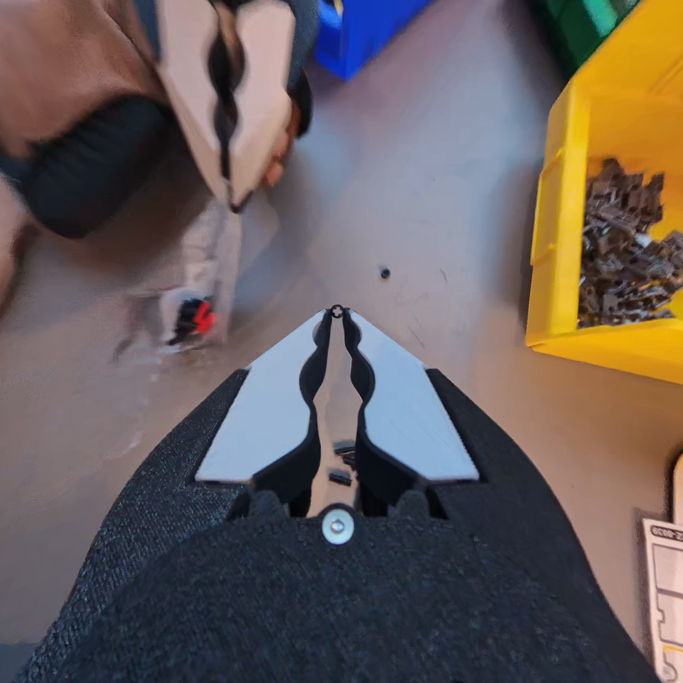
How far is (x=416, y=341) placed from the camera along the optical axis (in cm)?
22.2

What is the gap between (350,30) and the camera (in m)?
0.235

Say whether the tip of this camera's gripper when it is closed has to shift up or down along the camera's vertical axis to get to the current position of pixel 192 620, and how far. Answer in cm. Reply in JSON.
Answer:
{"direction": "down", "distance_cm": 5.4}

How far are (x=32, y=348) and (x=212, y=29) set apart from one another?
25.4cm

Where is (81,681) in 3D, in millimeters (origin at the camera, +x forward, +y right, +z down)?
(36, -33, 43)

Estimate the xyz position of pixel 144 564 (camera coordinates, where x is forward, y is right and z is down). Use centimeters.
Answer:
(5.0, -3.4, 3.9)

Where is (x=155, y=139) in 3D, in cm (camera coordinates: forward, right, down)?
(23.7, -15.4, -16.7)

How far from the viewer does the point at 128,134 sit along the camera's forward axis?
0.237 metres

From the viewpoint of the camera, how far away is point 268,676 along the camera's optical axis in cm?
3.7

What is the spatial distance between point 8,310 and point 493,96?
1.536 feet

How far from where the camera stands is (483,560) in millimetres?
47

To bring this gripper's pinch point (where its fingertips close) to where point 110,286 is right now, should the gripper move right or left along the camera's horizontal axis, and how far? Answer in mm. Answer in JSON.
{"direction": "left", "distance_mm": 191}

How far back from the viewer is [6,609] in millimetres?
183

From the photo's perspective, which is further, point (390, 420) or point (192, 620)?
point (390, 420)

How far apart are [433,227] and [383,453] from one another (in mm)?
225

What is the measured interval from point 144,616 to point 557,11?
0.454m

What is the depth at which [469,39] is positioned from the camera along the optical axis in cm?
29.1

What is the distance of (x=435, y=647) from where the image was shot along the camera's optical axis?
39 millimetres

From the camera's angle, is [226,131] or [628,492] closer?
[226,131]

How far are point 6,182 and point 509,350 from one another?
0.426 meters

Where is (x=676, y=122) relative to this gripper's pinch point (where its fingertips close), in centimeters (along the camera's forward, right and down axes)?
(6.3, 25.2, -15.0)

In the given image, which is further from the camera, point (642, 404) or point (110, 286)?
point (110, 286)

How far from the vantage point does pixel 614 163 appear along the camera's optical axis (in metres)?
0.235

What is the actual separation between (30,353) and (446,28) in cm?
48.8

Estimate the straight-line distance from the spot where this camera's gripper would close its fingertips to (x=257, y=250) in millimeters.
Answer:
130

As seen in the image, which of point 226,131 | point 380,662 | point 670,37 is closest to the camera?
point 380,662

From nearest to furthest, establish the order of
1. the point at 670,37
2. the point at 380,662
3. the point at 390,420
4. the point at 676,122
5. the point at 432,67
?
the point at 380,662 < the point at 390,420 < the point at 670,37 < the point at 676,122 < the point at 432,67
